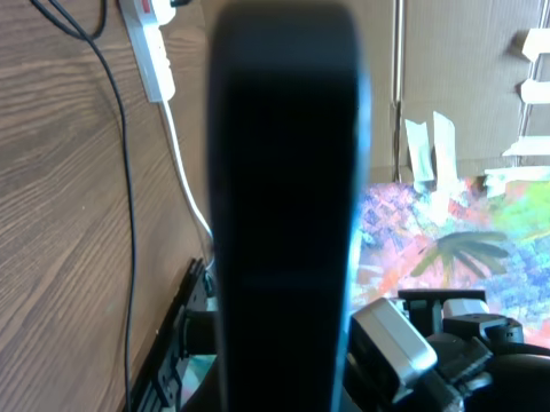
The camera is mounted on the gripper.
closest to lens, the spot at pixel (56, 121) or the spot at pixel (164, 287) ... The spot at pixel (56, 121)
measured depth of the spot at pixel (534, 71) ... 0.847 m
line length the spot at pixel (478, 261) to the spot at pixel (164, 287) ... 0.982 m
